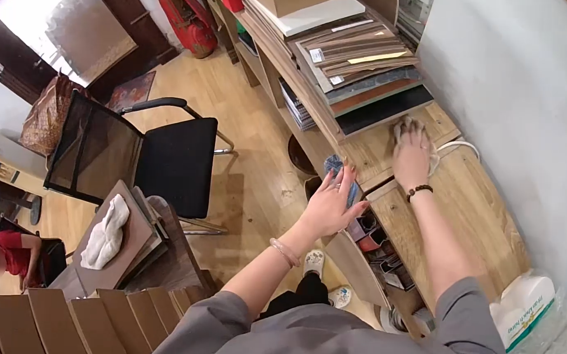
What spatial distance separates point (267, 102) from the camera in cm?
168.0

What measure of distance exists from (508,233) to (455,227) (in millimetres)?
166

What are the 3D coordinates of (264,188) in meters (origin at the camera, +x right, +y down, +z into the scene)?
(-0.115, 0.067, 1.544)

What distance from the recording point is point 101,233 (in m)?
0.575

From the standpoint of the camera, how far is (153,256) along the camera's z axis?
0.636 metres

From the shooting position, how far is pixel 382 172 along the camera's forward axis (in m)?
0.503

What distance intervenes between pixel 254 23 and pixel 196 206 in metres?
0.722

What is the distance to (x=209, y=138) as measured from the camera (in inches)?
43.04

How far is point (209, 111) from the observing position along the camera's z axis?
6.052ft

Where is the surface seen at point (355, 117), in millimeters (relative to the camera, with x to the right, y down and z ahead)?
(140, -119, 475)

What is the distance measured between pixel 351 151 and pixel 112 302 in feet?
1.817

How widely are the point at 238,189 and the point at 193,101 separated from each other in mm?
898

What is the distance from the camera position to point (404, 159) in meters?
0.468

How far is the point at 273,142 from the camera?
5.293 feet

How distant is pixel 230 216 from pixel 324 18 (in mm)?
1278

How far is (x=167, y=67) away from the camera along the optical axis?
2.114 m

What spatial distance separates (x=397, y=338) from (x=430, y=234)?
0.638ft

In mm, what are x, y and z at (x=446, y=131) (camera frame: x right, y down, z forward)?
(382, -119, 505)
